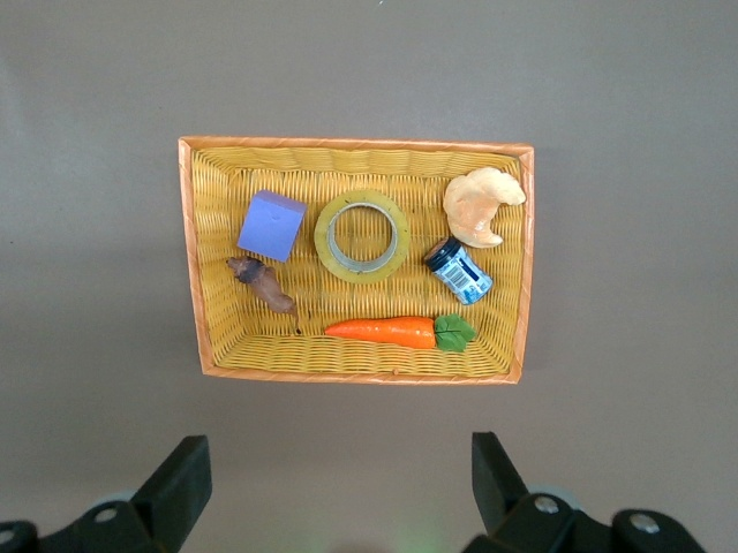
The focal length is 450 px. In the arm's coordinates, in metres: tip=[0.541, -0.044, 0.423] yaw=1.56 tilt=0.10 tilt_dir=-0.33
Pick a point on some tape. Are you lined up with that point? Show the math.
Tape: pixel (362, 235)
Going straight down, the gripper lands at: (370, 254)
Error right in the picture ≈ -0.009 m
Error up in the picture ≈ 0.025 m
Picture right, in the arm's axes = (cos(yaw), sin(yaw)) = (cos(1.56), sin(1.56)) = (0.011, 1.000)
Picture up, in the arm's axes = (-sin(yaw), cos(yaw)) = (-1.000, 0.011)
Move = error right × picture right + error up × picture up = -0.009 × (0.011, 1.000) + 0.025 × (-1.000, 0.011) = (-0.025, -0.009) m
New position = tip + move = (0.541, -0.044) + (-0.025, -0.009) = (0.516, -0.053) m
Distance to move = √((-0.025)² + (-0.009)²) = 0.027 m
Lined up (within 0.02 m)? 0.027 ≥ 0.02, so no
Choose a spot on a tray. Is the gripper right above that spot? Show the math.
Tray: pixel (346, 146)
Going straight down, the gripper lands at: (370, 254)
Error right in the picture ≈ -0.022 m
Error up in the picture ≈ 0.131 m
Picture right, in the arm's axes = (cos(yaw), sin(yaw)) = (cos(1.56), sin(1.56)) = (0.011, 1.000)
Picture up, in the arm's axes = (-sin(yaw), cos(yaw)) = (-1.000, 0.011)
Move = error right × picture right + error up × picture up = -0.022 × (0.011, 1.000) + 0.131 × (-1.000, 0.011) = (-0.131, -0.021) m
New position = tip + move = (0.541, -0.044) + (-0.131, -0.021) = (0.410, -0.065) m
Distance to move = √((-0.131)² + (-0.021)²) = 0.133 m
Lined up (within 0.02 m)? 0.133 ≥ 0.02, so no
